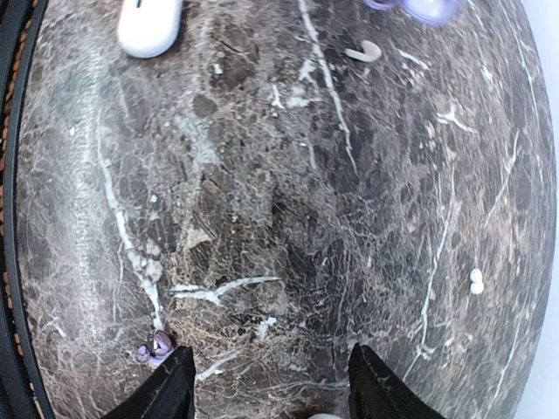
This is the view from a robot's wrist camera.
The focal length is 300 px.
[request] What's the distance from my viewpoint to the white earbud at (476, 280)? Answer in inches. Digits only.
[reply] 10.3
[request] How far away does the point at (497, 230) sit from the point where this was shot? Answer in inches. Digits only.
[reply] 11.3
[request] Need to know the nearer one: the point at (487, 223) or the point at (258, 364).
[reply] point at (258, 364)
